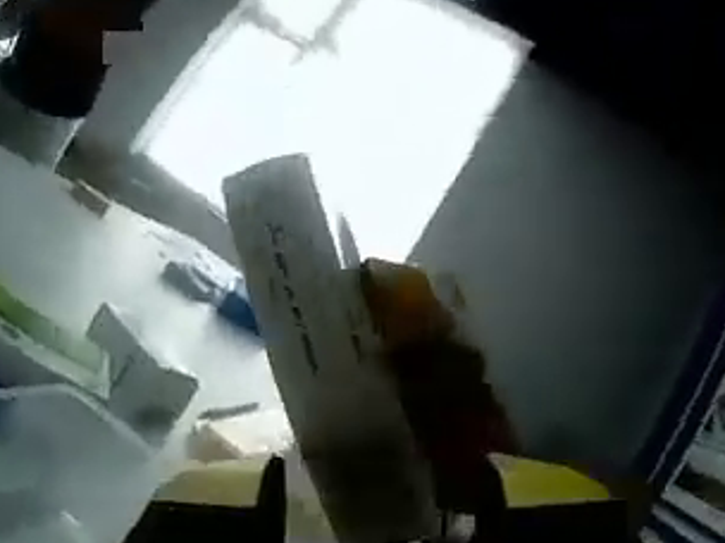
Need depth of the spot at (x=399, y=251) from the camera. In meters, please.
I'd estimate 2.41 metres.
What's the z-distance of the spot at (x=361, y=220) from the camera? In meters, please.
That's 2.46 metres.
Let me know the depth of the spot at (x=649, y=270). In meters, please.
2.27 metres or so.
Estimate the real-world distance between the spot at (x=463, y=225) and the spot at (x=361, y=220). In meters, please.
Looks like 0.50 metres.
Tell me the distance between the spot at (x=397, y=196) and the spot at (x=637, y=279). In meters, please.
Close to 1.29 metres.
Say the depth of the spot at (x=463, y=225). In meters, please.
The spot at (x=463, y=225) sits about 2.39 metres away.
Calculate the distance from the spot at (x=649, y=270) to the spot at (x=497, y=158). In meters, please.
Around 0.98 metres.
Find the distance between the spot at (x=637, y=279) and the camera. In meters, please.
I'd estimate 2.27 metres.
